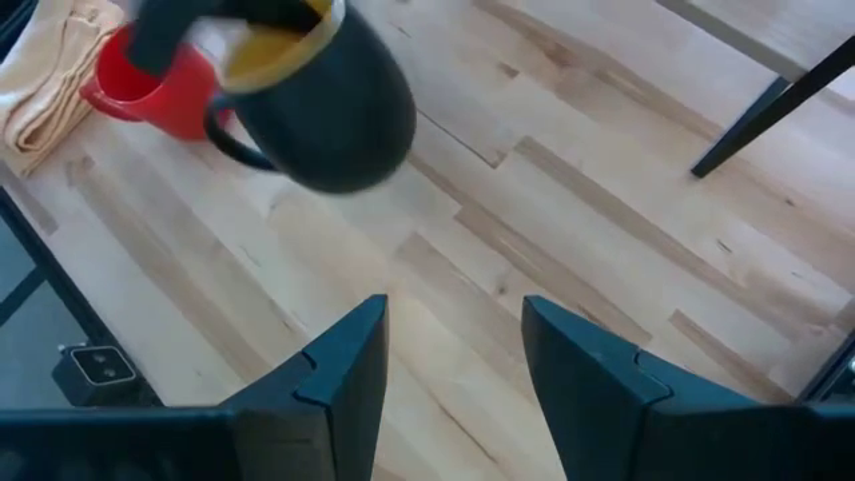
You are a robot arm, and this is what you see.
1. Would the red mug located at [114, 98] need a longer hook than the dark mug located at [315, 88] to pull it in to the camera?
yes
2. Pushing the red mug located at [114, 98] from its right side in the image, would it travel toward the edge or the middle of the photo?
the edge
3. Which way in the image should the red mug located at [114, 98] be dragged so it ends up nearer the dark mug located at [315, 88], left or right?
right
